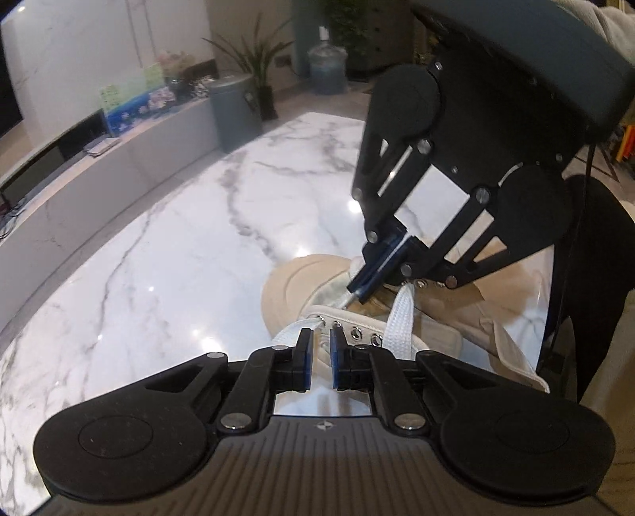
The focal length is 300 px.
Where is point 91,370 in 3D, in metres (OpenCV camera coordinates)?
(-0.250, 0.115, 0.232)

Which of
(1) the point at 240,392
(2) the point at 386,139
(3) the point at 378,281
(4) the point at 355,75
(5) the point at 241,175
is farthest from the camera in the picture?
(4) the point at 355,75

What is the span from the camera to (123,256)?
1.147 ft

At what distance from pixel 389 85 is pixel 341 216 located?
24.2 cm

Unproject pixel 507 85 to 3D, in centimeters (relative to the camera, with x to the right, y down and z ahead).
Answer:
(7.7, -7.4, 8.8)

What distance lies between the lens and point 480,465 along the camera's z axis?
0.04 metres

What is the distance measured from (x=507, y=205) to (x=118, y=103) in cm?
165.0

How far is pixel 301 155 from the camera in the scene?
48.0cm

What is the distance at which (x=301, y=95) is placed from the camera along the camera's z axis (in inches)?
80.28

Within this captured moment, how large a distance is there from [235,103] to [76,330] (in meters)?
1.28

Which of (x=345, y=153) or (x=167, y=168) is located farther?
(x=167, y=168)

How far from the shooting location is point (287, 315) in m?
0.20

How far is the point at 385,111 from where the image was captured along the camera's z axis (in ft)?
0.41

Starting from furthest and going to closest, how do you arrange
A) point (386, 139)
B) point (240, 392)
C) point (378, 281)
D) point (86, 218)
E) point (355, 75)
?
point (355, 75) → point (86, 218) → point (378, 281) → point (386, 139) → point (240, 392)

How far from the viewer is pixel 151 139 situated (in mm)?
1138

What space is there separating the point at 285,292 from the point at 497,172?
16.2cm

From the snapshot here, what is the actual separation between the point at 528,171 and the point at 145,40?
5.790ft

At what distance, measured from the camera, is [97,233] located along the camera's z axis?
1.09 meters

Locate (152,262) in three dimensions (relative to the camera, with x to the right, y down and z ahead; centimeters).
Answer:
(-21.7, -0.2, 33.5)

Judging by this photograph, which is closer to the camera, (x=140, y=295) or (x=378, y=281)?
(x=378, y=281)

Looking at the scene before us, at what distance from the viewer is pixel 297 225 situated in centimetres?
35.5

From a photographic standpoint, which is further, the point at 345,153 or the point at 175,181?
the point at 175,181

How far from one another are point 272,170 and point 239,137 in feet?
3.56
